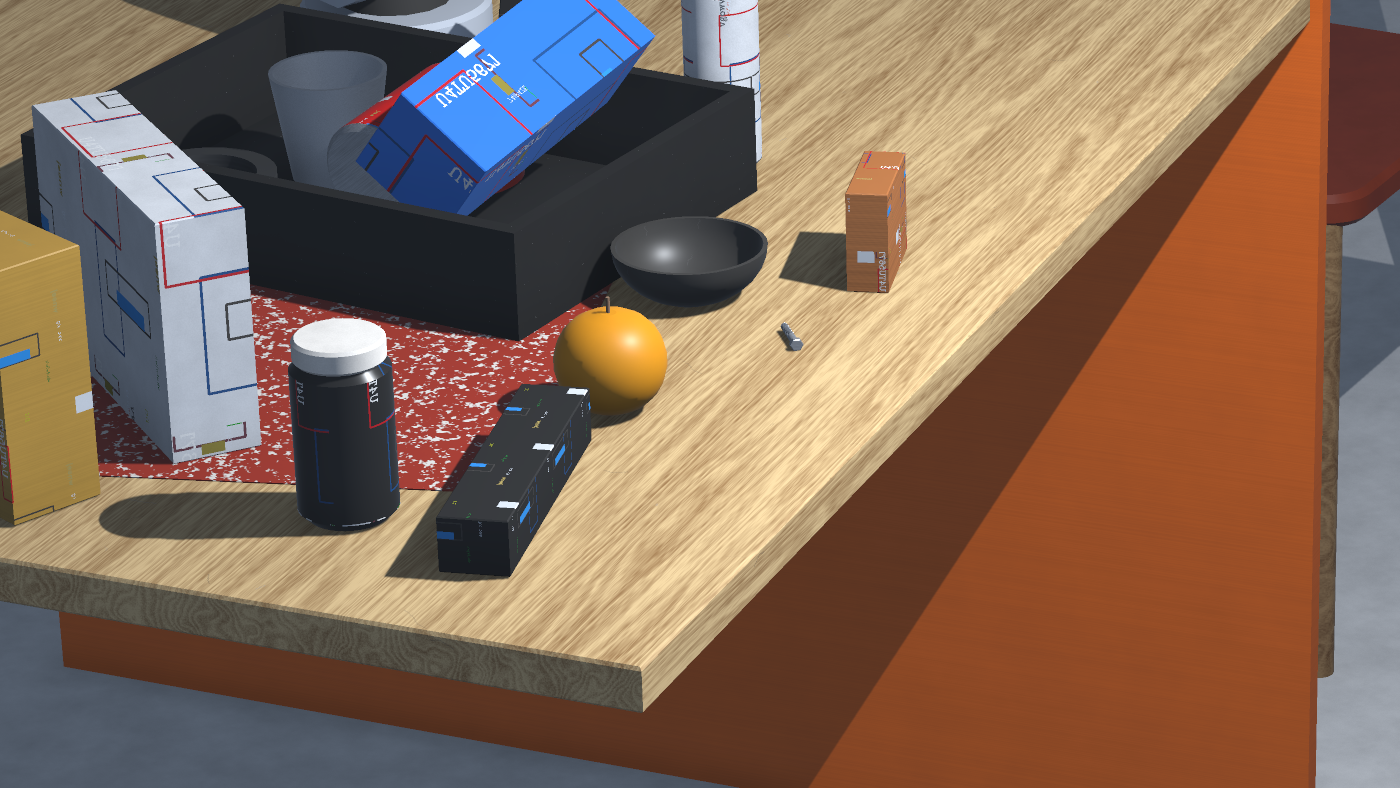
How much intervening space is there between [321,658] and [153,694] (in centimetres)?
17.3

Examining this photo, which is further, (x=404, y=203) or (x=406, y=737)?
(x=406, y=737)

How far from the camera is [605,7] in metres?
3.45

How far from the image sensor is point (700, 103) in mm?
3496

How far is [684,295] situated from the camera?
3297 millimetres

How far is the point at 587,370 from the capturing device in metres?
3.13

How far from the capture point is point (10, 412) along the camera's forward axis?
9.895 feet

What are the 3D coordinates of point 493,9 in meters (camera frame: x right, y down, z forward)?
(-0.158, -0.293, 3.882)

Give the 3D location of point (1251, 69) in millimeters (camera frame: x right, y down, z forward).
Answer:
(408, -240, 3759)

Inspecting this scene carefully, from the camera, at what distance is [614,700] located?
286.0 centimetres

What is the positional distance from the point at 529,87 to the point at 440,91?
2.78 inches

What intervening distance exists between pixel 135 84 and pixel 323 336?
585 millimetres

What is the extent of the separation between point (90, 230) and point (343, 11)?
635 millimetres

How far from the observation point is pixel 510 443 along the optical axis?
304.3cm

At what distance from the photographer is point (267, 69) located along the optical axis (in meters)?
3.66

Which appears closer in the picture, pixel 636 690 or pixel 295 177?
pixel 636 690

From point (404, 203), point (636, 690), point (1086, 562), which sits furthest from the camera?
point (1086, 562)
